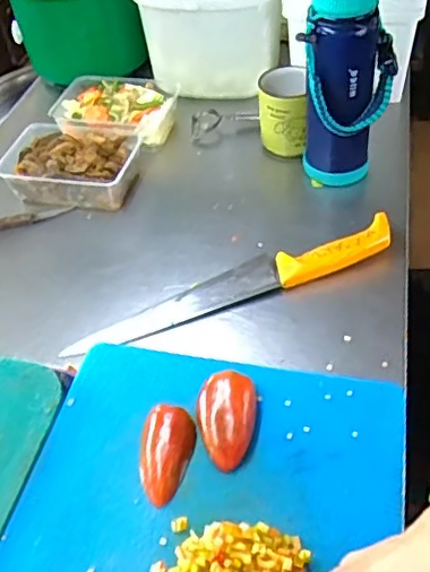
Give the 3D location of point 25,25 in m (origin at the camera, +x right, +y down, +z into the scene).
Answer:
(-0.292, -0.401, 0.938)

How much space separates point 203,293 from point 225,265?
0.045 meters

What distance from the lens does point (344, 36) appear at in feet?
2.122

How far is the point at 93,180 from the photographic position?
0.769 m

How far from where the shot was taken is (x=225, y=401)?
553 millimetres

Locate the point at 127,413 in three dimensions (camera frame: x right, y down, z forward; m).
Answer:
(-0.079, 0.112, 0.595)

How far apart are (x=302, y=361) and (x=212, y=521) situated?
181 mm

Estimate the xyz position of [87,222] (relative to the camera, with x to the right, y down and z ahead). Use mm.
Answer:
(-159, -81, 790)

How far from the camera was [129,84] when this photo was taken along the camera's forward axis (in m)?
0.894

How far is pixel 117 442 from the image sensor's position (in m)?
0.571

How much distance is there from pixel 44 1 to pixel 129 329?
532 mm

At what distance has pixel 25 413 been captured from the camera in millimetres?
588

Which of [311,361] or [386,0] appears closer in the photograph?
[311,361]

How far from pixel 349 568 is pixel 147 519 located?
0.647 ft

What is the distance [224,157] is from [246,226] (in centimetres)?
15.6

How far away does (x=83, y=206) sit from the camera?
2.632 feet

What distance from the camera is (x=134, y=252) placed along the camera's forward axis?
2.458 ft

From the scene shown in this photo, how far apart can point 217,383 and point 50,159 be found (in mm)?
399

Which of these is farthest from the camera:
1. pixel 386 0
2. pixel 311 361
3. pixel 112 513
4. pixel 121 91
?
pixel 121 91

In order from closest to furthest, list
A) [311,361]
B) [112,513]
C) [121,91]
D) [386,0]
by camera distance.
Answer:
[112,513]
[311,361]
[386,0]
[121,91]

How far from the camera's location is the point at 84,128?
842mm

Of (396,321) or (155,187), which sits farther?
(155,187)

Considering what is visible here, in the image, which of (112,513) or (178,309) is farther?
(178,309)
